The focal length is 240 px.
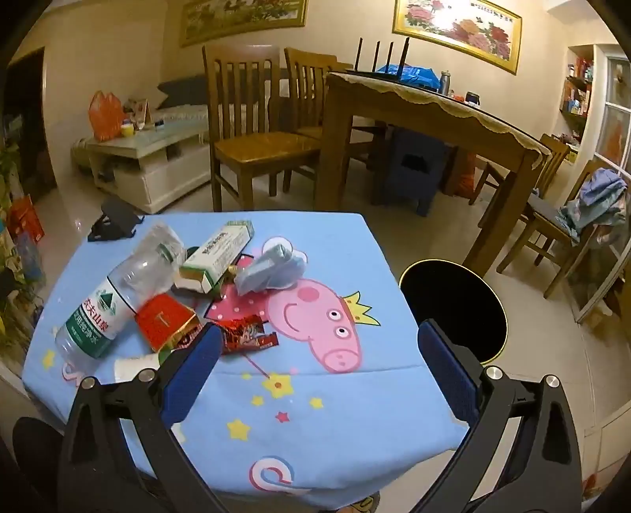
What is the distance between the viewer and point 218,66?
31.94 inches

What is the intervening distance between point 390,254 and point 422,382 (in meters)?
0.980

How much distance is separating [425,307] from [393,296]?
8.38 inches

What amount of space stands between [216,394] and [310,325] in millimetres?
142

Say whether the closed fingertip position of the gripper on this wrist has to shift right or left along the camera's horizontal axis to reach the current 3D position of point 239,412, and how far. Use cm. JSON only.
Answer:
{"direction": "left", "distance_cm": 8.0}

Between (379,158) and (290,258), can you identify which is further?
(379,158)

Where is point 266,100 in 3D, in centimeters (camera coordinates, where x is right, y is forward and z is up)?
(-27.5, 106.8, 80.5)

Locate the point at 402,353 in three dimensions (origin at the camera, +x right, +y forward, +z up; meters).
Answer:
(0.103, 0.271, -0.123)

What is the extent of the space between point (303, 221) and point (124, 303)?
33.5 centimetres

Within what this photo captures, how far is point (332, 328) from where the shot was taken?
29.3 cm

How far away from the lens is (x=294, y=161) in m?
0.903

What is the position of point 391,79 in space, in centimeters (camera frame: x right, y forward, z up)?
(26.7, 69.2, 64.4)

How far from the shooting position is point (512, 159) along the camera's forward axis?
57.7cm

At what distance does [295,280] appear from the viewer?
336mm

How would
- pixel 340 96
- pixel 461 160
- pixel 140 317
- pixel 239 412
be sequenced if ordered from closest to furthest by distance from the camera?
pixel 239 412
pixel 140 317
pixel 340 96
pixel 461 160

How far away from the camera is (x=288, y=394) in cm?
21.6

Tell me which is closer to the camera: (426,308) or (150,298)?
(150,298)

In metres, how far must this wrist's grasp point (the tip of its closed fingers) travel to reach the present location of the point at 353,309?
0.200

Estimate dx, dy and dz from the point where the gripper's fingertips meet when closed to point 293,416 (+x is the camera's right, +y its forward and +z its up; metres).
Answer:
(-0.026, 0.069, -0.121)

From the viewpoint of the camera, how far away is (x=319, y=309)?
12.35 inches

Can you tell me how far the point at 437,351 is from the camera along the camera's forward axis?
0.281 feet

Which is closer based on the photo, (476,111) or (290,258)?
(290,258)

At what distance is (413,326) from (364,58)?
233.0 cm

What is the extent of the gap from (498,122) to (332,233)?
0.680 metres

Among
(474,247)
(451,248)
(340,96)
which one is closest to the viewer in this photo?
(340,96)

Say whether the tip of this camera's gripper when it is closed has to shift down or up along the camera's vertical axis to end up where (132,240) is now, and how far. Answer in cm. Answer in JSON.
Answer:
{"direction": "up", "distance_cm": 6.4}

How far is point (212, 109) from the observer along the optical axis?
0.875 metres
